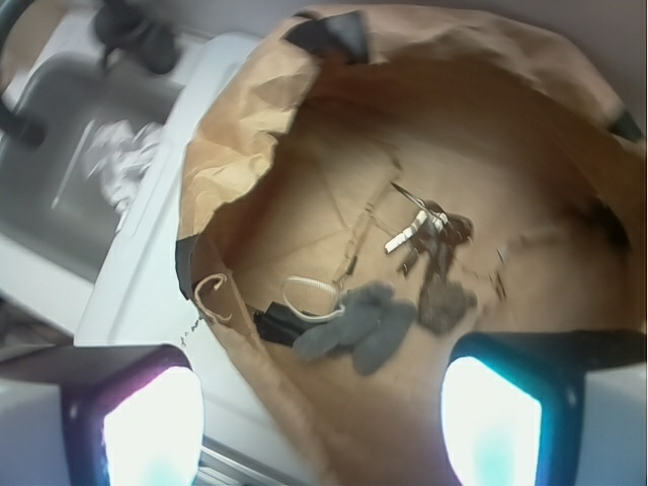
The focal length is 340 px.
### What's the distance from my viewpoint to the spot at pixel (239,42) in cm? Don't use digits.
Twenty-seven centimetres.

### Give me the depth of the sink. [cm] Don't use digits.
Thirty centimetres.

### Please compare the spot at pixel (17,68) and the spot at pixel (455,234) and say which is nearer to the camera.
The spot at pixel (455,234).

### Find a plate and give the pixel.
Not in view.

